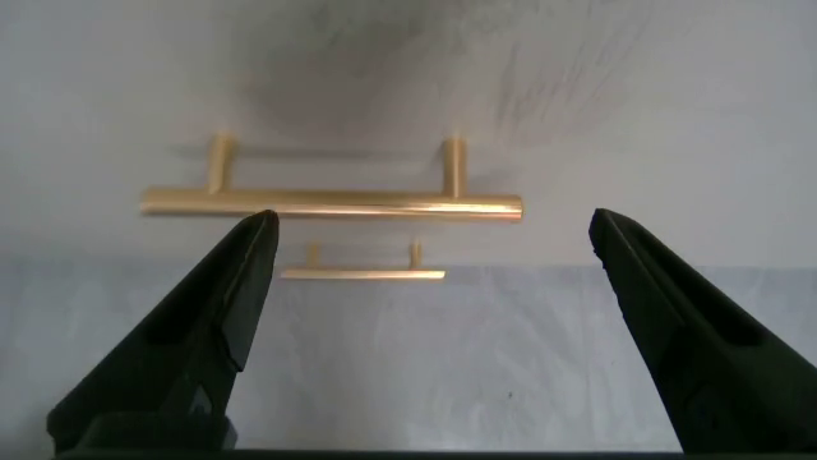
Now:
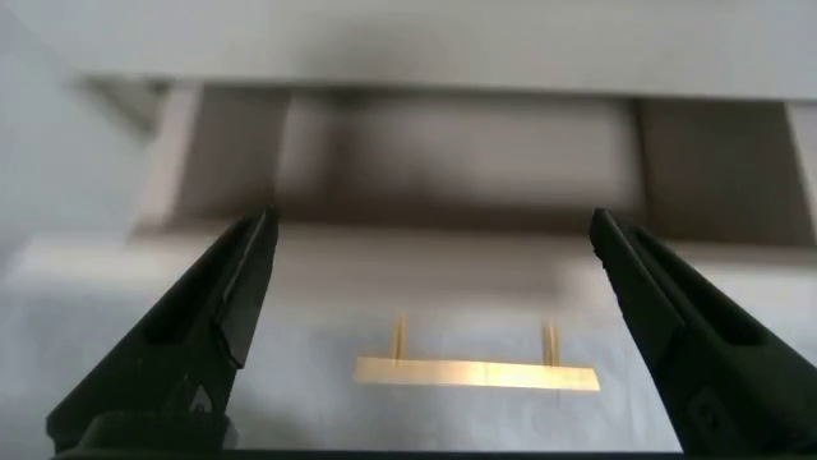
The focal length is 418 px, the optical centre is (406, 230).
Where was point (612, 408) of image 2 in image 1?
[566, 398]
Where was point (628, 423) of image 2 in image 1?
[584, 414]
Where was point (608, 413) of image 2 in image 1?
[562, 404]
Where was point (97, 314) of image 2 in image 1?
out of view
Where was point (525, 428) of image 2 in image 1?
[469, 427]
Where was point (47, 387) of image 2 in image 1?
out of view
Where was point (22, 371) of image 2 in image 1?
out of view
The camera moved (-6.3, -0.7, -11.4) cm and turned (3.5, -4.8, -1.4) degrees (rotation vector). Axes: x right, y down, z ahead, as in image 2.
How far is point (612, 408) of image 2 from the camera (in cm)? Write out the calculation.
In image 1: (566, 398)
Lens distortion: small
Without the rotation = (566, 398) rotated by (-3.5, 4.8, 1.4) degrees = (608, 440)
Parallax in y = 440 - 408 = 32 px
Pixels from centre = 440 - 230 = 210 px
Depth = (focal length * move down - pixels from centre * move ahead) / parallax = (418 * (-0.7) - 210 * (-11.4)) / 32 = (-292.6 - (-2394)) / 32 = 2101.4 / 32 = 65.7 cm
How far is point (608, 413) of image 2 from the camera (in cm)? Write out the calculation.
In image 1: (562, 404)
Lens distortion: small
Without the rotation = (562, 404) rotated by (-3.5, 4.8, 1.4) degrees = (604, 446)
Parallax in y = 446 - 413 = 33 px
Pixels from centre = 446 - 230 = 216 px
Depth = (focal length * move down - pixels from centre * move ahead) / parallax = (418 * (-0.7) - 216 * (-11.4)) / 33 = (-292.6 - (-2462.4)) / 33 = 2169.8 / 33 = 65.8 cm
